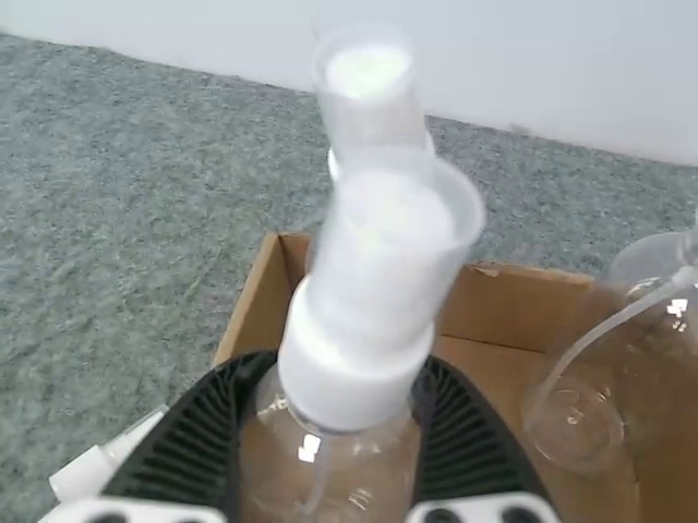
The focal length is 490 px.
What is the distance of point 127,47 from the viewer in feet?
1.139

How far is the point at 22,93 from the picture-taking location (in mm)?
313

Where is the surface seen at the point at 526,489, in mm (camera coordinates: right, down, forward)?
(27, 37, 79)

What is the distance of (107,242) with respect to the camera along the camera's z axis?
0.806 feet

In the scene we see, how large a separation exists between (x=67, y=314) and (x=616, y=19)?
30.7 centimetres

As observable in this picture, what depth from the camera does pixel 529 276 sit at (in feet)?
0.604

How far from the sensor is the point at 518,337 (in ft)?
0.696

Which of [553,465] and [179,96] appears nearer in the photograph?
[553,465]

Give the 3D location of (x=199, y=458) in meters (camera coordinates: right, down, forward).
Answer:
(-0.027, 0.034, 0.085)

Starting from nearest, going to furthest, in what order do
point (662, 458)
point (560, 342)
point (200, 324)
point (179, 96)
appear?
point (662, 458) < point (560, 342) < point (200, 324) < point (179, 96)

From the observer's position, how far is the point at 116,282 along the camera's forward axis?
0.761 feet

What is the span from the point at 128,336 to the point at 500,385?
162 millimetres

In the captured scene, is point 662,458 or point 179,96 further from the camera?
point 179,96

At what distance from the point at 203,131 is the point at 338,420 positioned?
0.835 ft

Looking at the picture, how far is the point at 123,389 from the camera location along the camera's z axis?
201mm

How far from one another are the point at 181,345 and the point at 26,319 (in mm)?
70

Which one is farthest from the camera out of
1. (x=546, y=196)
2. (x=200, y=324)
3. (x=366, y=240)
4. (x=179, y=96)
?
(x=179, y=96)

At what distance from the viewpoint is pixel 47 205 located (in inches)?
10.17

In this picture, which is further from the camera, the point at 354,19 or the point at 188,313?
the point at 354,19

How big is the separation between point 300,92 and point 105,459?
0.815 feet

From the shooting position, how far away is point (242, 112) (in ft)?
1.031

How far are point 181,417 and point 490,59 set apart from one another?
10.70 inches

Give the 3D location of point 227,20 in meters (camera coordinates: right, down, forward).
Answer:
(-0.084, -0.154, 0.313)
